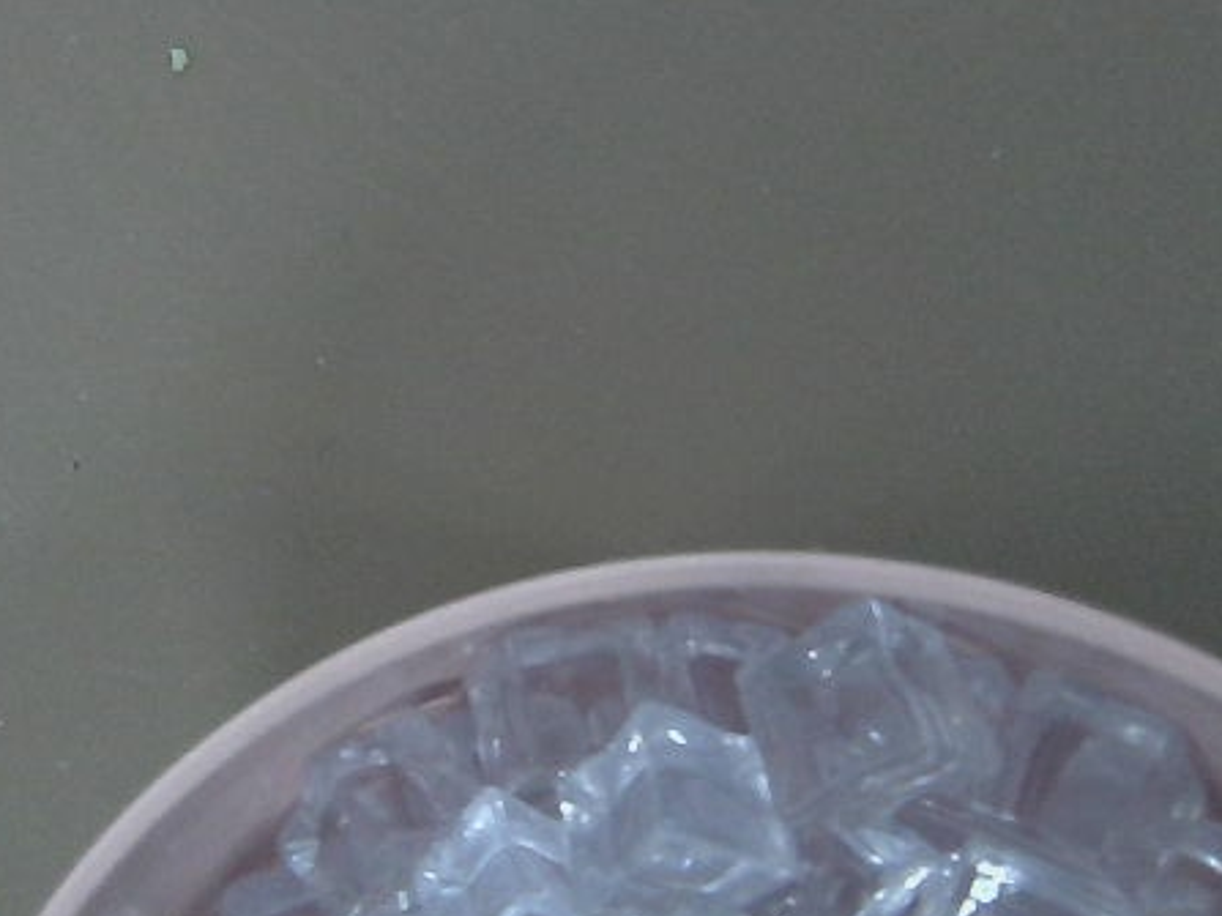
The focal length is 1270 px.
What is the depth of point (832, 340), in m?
0.23
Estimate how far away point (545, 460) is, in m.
0.23
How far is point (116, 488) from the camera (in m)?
0.24
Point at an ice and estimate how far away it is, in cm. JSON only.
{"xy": [867, 720], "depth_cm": 17.5}
